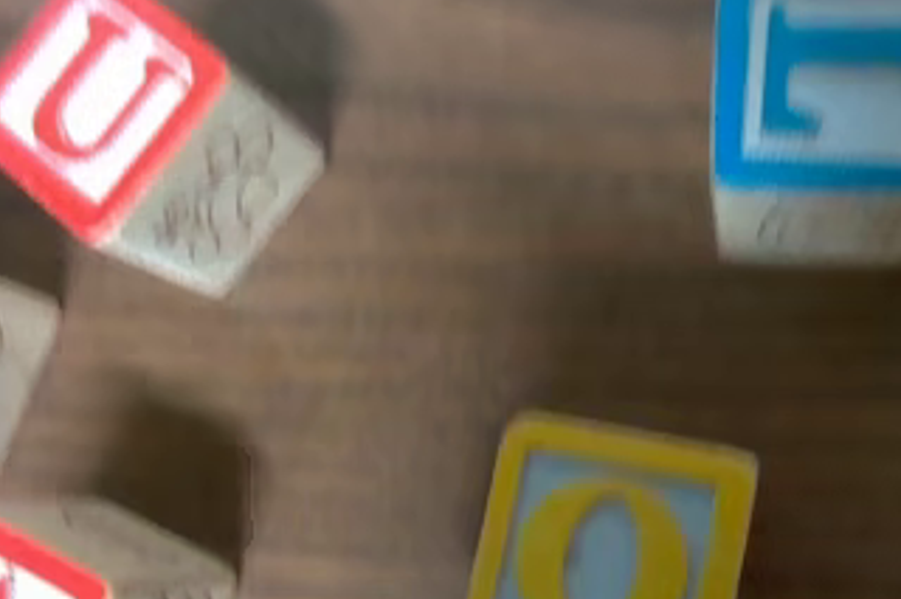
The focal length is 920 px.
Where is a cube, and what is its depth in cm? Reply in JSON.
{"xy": [119, 116], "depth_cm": 12.1}
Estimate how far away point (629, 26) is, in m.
0.14
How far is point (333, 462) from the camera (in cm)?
14.2
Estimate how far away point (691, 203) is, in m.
0.14
